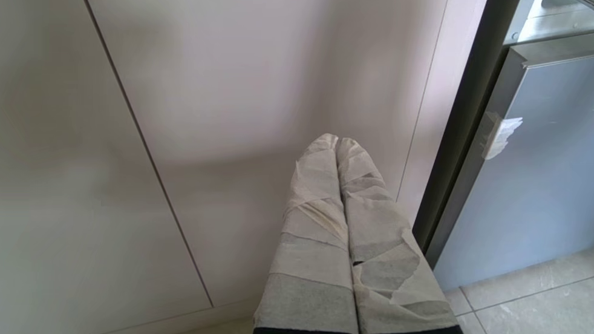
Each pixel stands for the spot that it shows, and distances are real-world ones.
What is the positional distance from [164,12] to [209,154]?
238 mm

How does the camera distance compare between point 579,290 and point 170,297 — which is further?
point 579,290

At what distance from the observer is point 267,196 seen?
757 mm

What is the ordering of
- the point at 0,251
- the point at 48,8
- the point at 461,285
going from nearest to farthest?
the point at 48,8 → the point at 0,251 → the point at 461,285

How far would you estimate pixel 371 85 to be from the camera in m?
0.628

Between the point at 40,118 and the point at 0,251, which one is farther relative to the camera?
the point at 0,251

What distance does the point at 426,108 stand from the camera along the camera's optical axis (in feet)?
2.310

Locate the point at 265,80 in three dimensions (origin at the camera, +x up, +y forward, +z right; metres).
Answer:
(0.124, 0.569, -0.045)

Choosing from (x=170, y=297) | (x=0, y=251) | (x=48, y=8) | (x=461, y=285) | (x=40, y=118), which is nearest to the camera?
(x=48, y=8)

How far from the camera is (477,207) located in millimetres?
839

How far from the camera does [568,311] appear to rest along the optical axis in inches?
44.77

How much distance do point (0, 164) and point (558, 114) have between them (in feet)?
2.847

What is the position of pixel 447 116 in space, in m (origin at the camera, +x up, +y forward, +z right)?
(0.094, 0.734, 0.279)

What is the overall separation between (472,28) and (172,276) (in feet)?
2.464

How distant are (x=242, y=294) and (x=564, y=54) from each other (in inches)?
33.66

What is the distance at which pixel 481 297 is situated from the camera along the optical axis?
1170 millimetres

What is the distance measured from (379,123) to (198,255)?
1.512ft

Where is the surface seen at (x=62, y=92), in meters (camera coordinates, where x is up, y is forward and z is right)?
(0.092, 0.495, -0.291)

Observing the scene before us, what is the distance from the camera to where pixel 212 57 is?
0.519m

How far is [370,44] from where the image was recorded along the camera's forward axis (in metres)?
0.573

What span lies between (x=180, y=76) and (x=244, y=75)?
8.6cm

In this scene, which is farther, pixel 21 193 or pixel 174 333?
pixel 174 333

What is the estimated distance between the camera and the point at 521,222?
954mm
